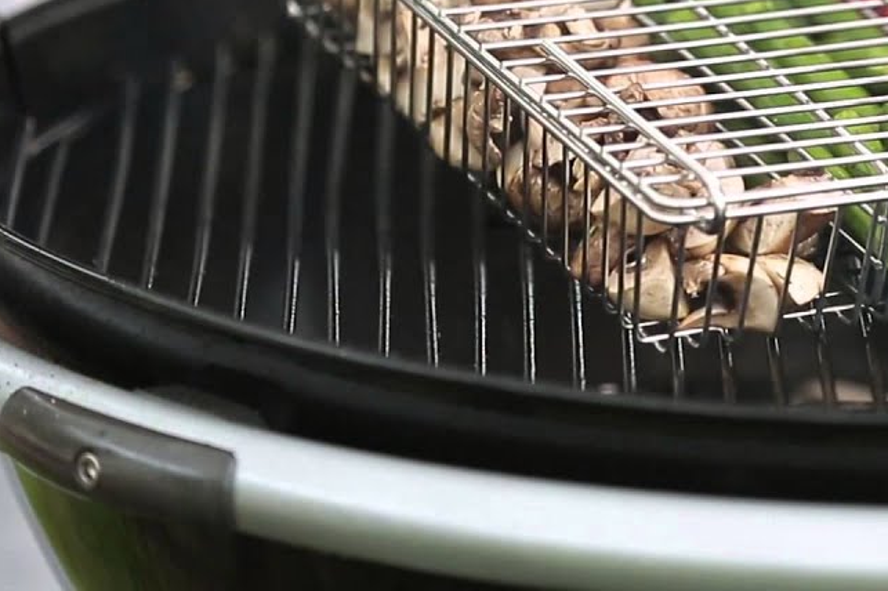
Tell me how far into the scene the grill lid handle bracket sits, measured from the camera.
655 mm.
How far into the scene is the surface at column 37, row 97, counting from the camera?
858 mm.
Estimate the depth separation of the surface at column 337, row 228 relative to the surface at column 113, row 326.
160 mm.
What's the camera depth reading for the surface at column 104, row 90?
884 mm.
